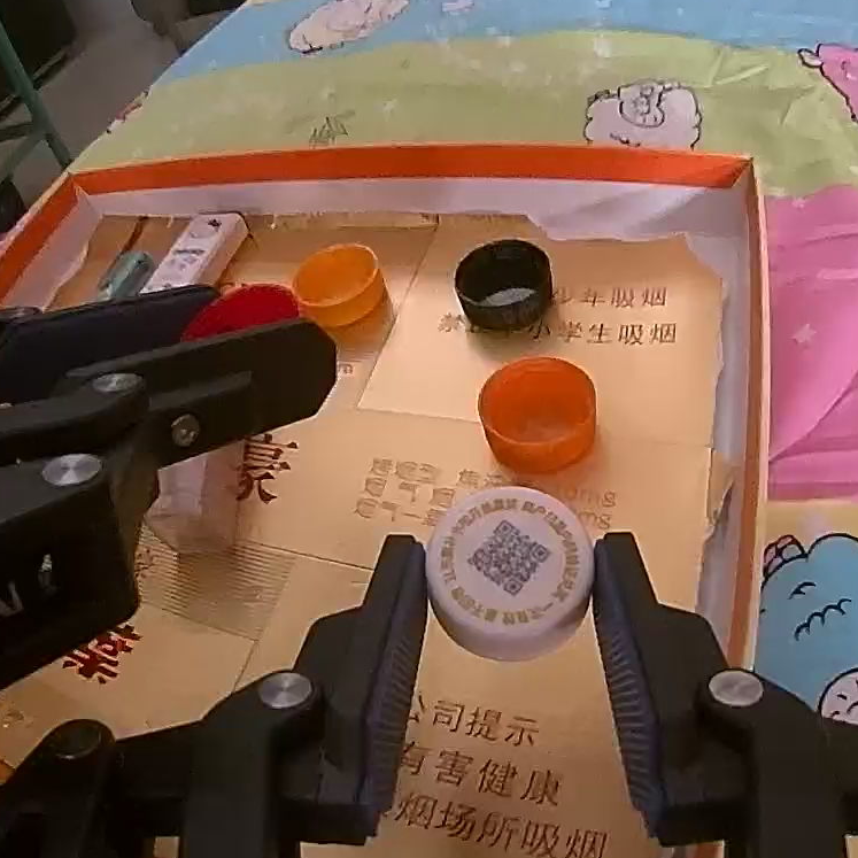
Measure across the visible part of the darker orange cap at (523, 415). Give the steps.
Physical size ≈ 3.1 cm
Opposite edges: (479, 415), (596, 415)
Size in pixels = 596 - 479 = 117 px
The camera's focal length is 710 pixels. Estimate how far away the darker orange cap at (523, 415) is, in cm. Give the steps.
Depth = focal length * physical size / size in pixels = 710 * 3.1 / 117 = 18.8 cm
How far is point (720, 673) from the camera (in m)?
0.080
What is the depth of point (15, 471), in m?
0.063
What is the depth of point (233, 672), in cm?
15.3
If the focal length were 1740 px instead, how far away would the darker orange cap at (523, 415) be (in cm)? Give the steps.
Depth = focal length * physical size / size in pixels = 1740 * 3.1 / 117 = 46.1 cm
